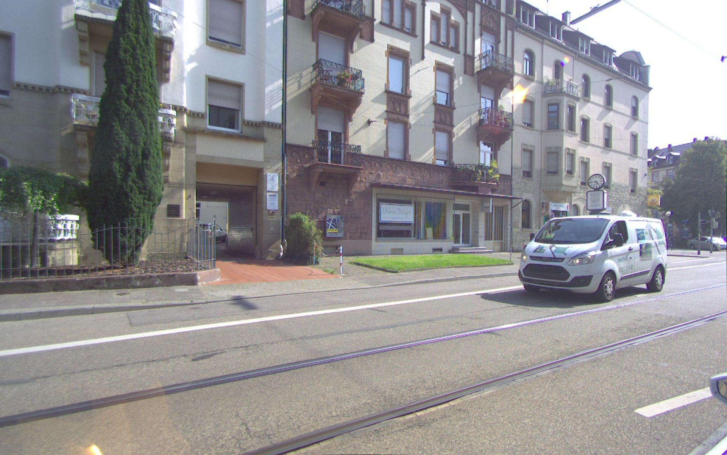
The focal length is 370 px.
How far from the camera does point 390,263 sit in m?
13.9

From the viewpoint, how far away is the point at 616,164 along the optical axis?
3437 centimetres

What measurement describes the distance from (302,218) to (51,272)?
8249 millimetres

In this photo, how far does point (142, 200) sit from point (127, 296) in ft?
8.39

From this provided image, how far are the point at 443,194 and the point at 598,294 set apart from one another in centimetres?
1412

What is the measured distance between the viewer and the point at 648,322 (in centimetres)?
631

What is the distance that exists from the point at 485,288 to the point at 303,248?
23.9 ft

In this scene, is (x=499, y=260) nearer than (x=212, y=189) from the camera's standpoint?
Yes

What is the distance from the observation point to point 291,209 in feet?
56.8

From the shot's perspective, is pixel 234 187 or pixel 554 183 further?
pixel 554 183

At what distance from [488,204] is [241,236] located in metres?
15.1

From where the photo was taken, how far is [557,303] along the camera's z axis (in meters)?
7.94

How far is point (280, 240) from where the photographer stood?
55.4ft

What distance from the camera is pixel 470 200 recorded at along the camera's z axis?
24.5 metres

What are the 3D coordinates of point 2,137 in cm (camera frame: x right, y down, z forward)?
(-1179, -289, 1209)

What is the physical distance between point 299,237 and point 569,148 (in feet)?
75.4

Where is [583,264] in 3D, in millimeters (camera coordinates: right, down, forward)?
(4991, 749, 8552)

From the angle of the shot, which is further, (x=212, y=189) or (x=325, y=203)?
(x=212, y=189)

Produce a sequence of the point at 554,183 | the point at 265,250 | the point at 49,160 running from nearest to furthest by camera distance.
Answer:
1. the point at 49,160
2. the point at 265,250
3. the point at 554,183

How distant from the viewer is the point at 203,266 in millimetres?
10542

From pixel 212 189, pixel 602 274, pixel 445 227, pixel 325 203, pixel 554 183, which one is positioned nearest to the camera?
pixel 602 274

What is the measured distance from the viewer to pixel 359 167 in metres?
18.2

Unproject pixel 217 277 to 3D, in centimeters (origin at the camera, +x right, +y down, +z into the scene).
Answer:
(-420, 129, 1053)
